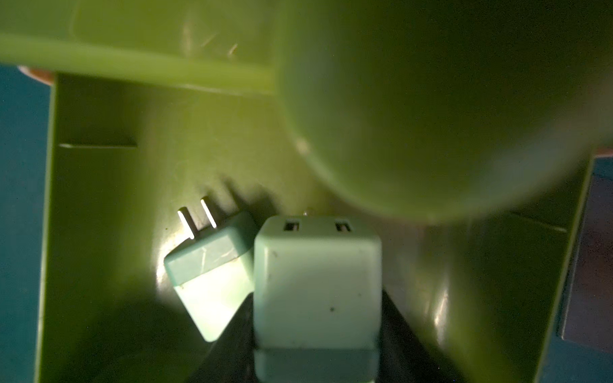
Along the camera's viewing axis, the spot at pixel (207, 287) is 11 cm out.
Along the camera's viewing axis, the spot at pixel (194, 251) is 11 cm out.
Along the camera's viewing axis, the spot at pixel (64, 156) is 9 cm out.
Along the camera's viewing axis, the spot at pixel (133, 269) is 14 cm out.
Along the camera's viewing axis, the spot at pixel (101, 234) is 12 cm out.
